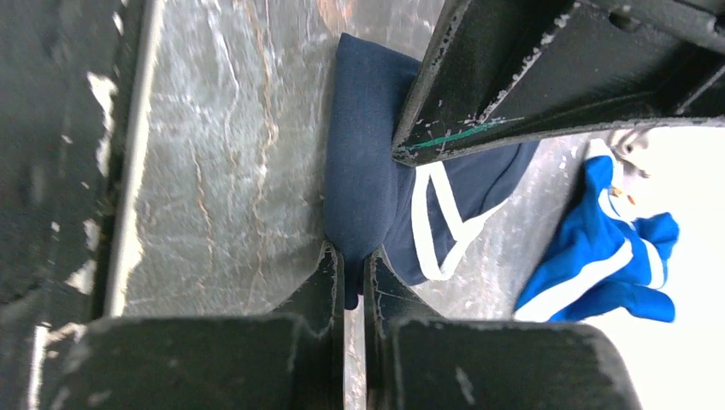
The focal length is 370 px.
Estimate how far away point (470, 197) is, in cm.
20.8
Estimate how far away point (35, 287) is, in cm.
9.1
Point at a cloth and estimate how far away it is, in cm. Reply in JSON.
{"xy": [600, 273], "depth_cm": 33.7}
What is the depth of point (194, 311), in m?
0.123
